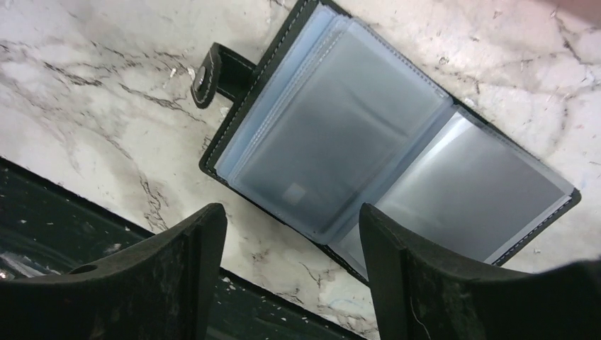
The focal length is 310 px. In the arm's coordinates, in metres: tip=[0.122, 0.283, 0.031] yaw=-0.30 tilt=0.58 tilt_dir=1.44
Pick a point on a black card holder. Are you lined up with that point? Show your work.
Black card holder: pixel (230, 77)
Going straight down, the gripper lands at: (294, 203)
Gap right in the picture ≈ -0.031 m
Gap up in the picture ≈ 0.062 m
Picture right, in the arm's axes = (cos(yaw), sin(yaw)) = (cos(-0.30), sin(-0.30)) = (0.955, -0.296)
Picture up, in the arm's axes = (-sin(yaw), cos(yaw)) = (0.296, 0.955)
Move = gap right · picture right + gap up · picture up = -0.031 · (0.955, -0.296) + 0.062 · (0.296, 0.955) = (-0.011, 0.068) m
Goal = tip + move = (0.122, 0.283) + (-0.011, 0.068) = (0.111, 0.351) m
Distance to move = √((-0.011)² + 0.068²) = 0.069 m
Lined up (within 0.02 m)? 0.069 ≥ 0.02, so no
